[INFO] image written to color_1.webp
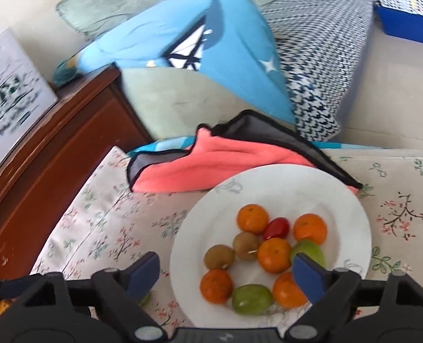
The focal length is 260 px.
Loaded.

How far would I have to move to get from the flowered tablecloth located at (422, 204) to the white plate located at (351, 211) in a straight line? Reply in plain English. The distance is about 85 mm.
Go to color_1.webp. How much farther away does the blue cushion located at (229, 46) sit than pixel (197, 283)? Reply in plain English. It's 63 mm deeper.
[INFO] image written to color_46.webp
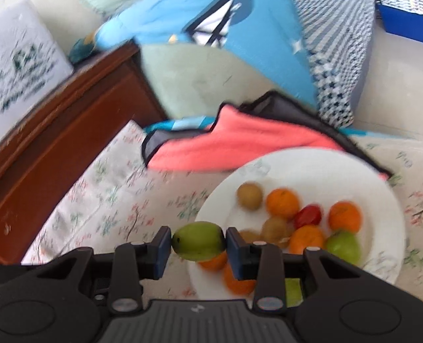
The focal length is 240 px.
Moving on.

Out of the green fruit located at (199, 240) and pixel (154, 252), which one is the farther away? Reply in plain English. The green fruit located at (199, 240) is further.
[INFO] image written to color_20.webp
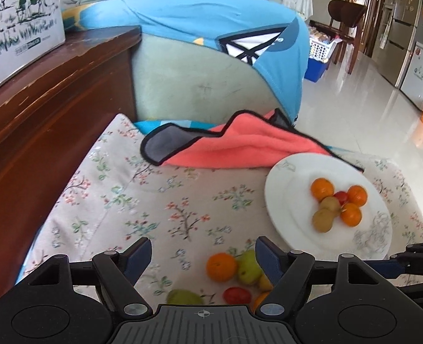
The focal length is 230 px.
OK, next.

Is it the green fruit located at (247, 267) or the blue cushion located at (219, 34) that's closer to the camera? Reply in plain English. the green fruit
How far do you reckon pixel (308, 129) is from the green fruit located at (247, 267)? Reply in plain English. approx 1001 mm
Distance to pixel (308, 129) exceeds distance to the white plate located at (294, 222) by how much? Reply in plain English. It's 791 mm deeper.
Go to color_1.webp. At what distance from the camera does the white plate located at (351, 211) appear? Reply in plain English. 222 mm.
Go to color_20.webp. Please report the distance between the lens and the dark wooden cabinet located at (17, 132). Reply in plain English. I'd say 163 mm.
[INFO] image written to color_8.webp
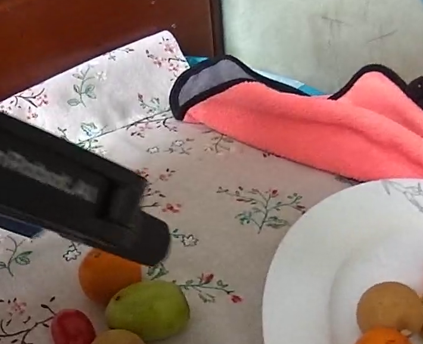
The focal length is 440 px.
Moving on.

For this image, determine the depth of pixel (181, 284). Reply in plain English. Looks like 213 mm.
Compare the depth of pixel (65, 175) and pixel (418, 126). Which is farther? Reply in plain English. Farther: pixel (418, 126)
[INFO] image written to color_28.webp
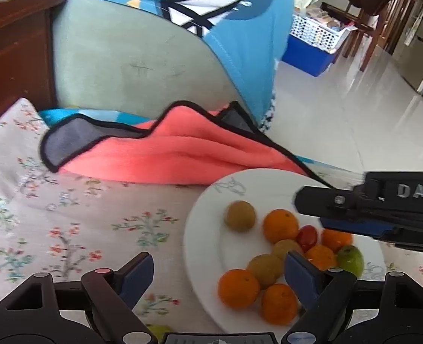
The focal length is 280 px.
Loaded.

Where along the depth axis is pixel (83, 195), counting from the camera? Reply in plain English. Its depth is about 255 mm.
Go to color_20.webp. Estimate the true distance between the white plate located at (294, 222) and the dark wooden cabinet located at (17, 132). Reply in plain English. About 320 mm.
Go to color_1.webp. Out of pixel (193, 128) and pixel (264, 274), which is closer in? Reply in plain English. Pixel (264, 274) is nearer the lens.
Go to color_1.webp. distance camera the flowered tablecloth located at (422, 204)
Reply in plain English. Approximately 203 mm.
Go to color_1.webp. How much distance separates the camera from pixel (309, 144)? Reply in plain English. Depth: 320 mm.
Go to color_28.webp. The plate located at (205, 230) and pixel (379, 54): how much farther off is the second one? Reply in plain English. Around 2792 mm, I think.
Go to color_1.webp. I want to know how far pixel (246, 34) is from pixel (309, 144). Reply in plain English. They're about 162 mm apart.
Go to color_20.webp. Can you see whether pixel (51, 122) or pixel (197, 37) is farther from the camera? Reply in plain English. It would be pixel (197, 37).
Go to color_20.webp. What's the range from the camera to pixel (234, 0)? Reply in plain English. It's roughly 295 mm from the lens.
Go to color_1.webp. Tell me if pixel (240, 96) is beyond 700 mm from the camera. no
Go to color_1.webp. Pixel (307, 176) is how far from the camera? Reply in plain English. About 275 mm.
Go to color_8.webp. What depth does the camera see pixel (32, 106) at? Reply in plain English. 330 mm.
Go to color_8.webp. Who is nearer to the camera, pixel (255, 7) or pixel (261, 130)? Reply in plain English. Pixel (261, 130) is closest.
